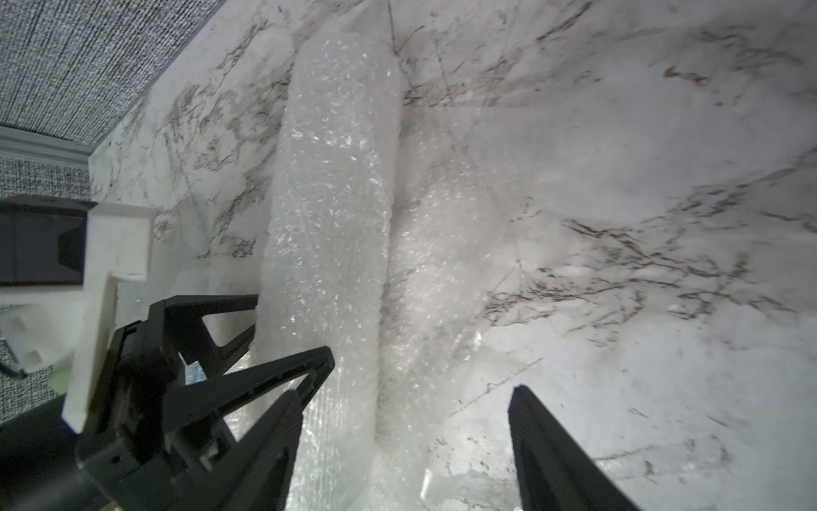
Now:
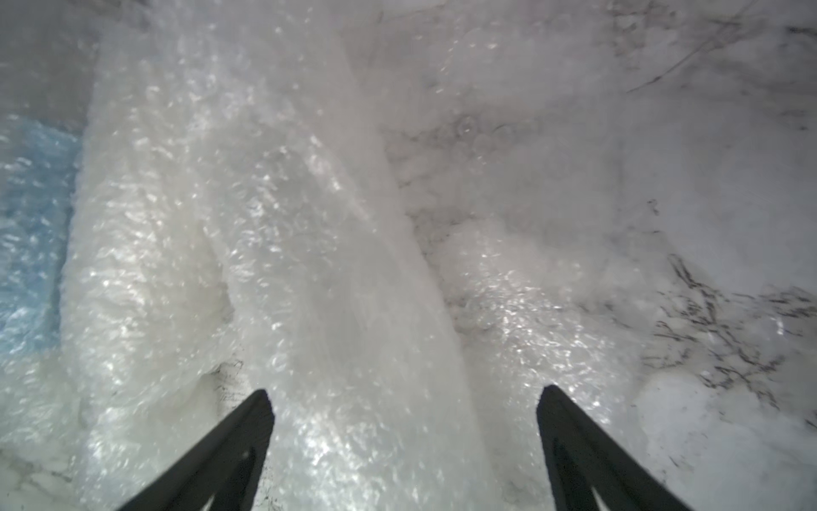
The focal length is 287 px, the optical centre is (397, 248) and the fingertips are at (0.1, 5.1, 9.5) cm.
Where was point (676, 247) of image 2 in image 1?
[564, 213]
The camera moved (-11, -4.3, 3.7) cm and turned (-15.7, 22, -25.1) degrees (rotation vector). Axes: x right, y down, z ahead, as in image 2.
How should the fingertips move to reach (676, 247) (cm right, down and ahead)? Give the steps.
Same point in image 1: (564, 213)
Lens distortion: small
Corrected for the turn = (564, 213) rotated by (15.7, -22, 25.1) degrees = (460, 187)
Disparity in x = 460 - 676 = -216 px
Pixels from centre = 460 - 397 = 63 px
Depth = (focal length * move right - pixels from centre * move ahead) / disparity = (287 * (-11) - 63 * 3.7) / (-216) = (-3157 - 233.1) / (-216) = -3390.1 / (-216) = 15.7 cm
Right of the camera = (x - centre x) * depth / focal length = (676 - 397) * 15.7 / 287 = 15.3 cm
Down from the camera = (y - centre y) * depth / focal length = (247 - 248) * 15.7 / 287 = -0.1 cm
From the fingertips = (right, down, depth) - fingertips = (15.3, -0.1, 15.7) - (0.1, 5.1, 9.5) = (15.2, -5.2, 6.2) cm
Between the fingers? no
